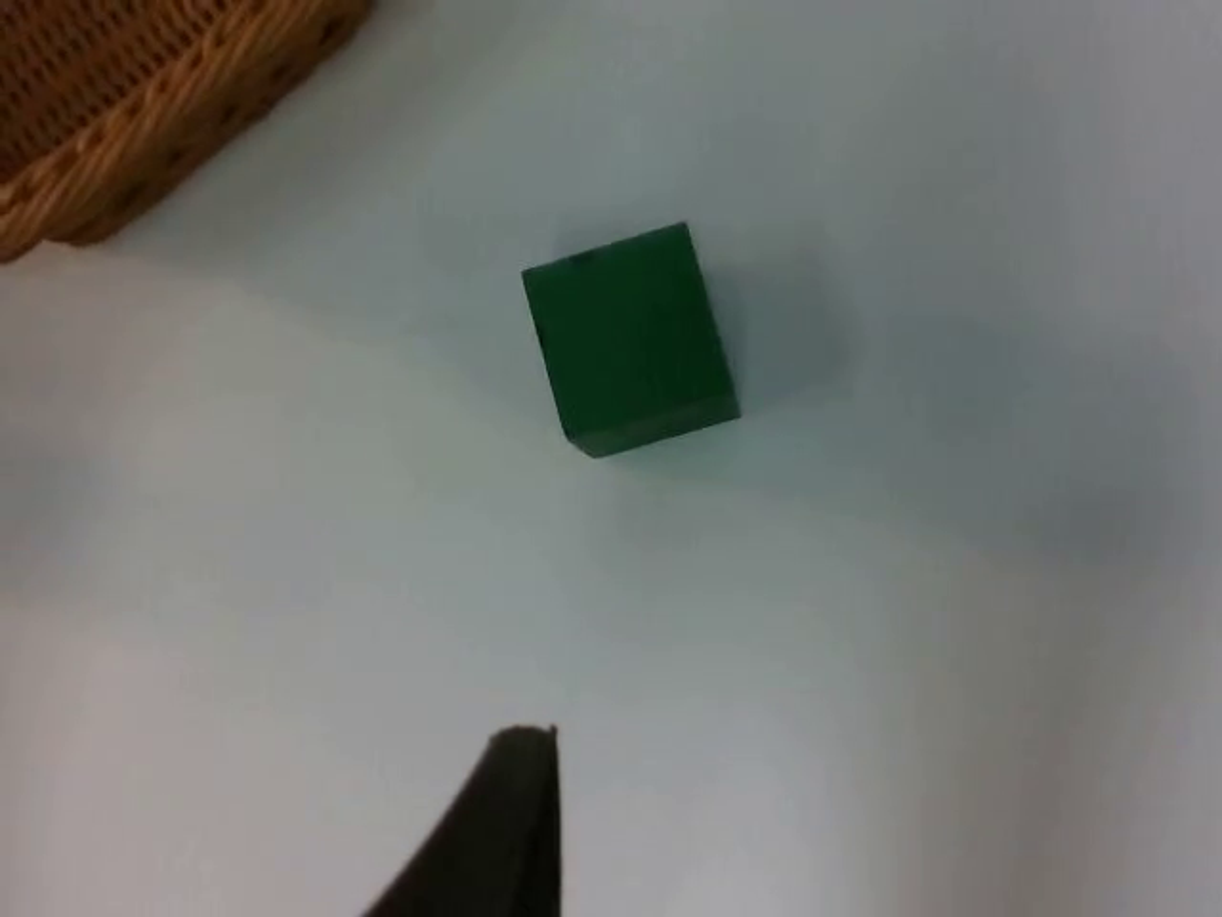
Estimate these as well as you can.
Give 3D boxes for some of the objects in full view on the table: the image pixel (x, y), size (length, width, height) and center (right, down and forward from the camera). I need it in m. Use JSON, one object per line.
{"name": "green cube", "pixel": [632, 350], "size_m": [0.053, 0.048, 0.051], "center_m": [0.008, -0.031, 0.348]}

